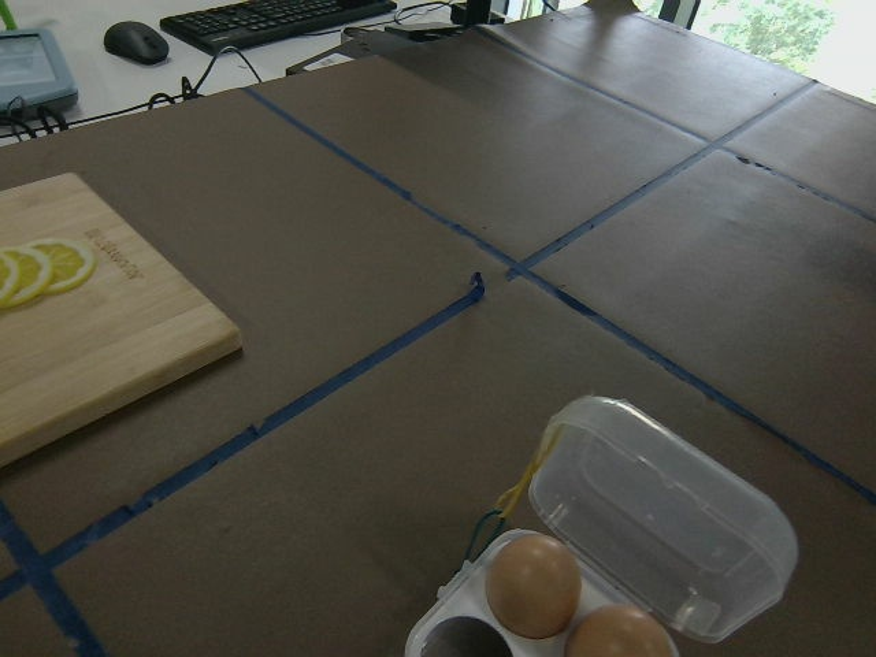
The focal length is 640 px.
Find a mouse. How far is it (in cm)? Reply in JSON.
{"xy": [134, 43], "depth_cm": 92.7}
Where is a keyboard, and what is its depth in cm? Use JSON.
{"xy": [273, 21], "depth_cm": 108.4}
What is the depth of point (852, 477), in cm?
42.8
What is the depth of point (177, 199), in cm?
54.4
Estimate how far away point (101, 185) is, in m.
0.544
